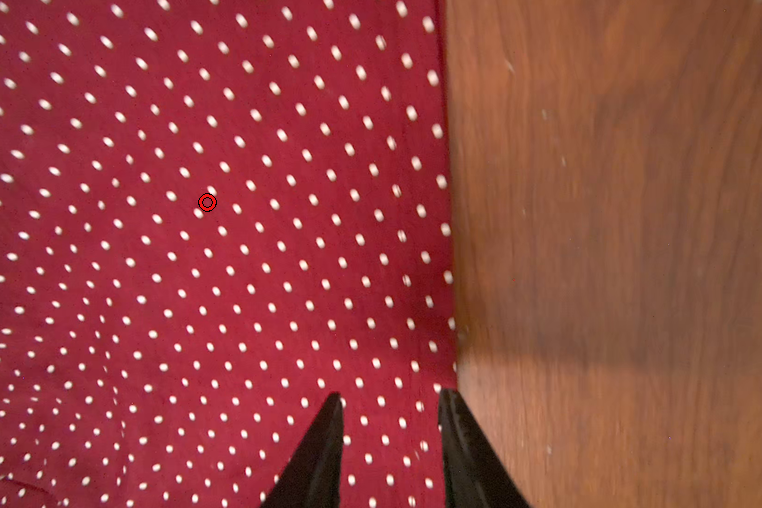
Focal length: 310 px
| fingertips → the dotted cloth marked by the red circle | 11.4 cm |
